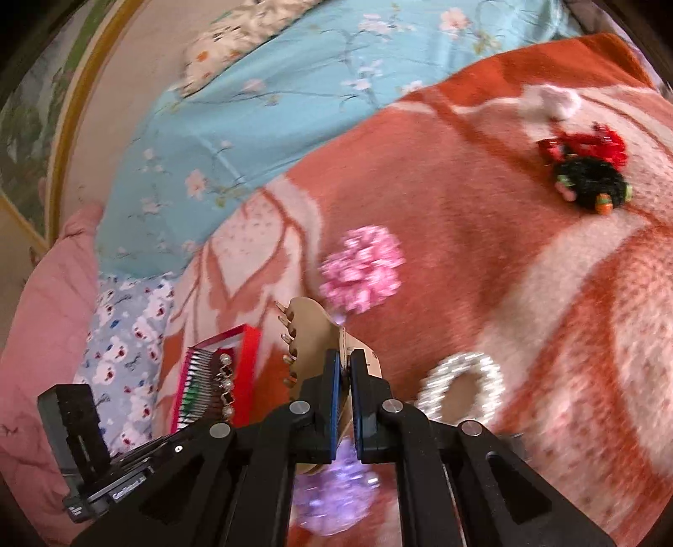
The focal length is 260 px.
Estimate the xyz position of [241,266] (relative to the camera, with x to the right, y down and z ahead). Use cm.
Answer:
(-18.7, -4.2, 45.6)

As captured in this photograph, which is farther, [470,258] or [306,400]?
[470,258]

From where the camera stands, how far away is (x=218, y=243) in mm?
496

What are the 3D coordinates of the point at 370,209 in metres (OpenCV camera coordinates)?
(0.035, -0.098, 0.308)

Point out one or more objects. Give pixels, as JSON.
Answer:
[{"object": "red clip", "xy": [589, 140]}, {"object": "pearl ring band", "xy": [462, 386]}, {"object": "black scrunchie", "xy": [589, 185]}]

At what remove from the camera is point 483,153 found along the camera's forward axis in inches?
8.55

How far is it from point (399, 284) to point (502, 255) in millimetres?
97

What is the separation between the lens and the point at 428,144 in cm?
28.5

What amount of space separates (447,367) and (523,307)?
6.7 cm

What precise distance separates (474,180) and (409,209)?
0.255ft

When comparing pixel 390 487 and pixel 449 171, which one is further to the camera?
pixel 449 171

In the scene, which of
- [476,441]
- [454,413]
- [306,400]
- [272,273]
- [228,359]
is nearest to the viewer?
[476,441]

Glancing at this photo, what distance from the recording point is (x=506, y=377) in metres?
0.133

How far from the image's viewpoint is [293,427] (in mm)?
72

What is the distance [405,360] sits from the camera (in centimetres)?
19.5

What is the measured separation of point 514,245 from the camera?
16.4 centimetres

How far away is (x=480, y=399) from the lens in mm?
131

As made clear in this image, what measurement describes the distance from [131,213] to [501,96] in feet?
2.540
